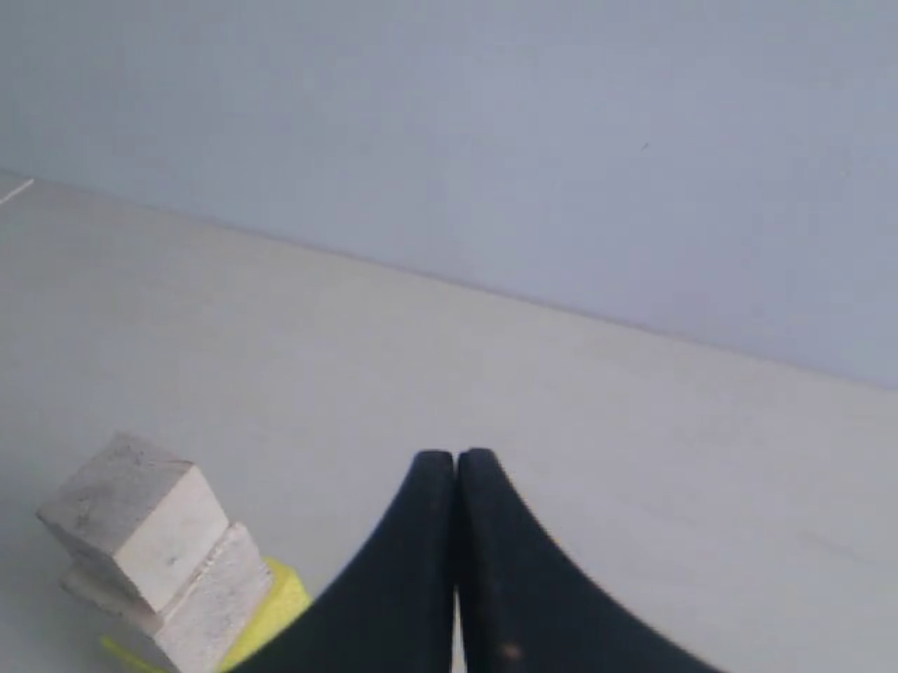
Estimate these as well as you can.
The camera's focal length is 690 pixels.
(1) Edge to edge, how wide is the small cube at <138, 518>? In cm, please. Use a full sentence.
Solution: Measured across, the small cube at <138, 518> comes to 5.5cm.
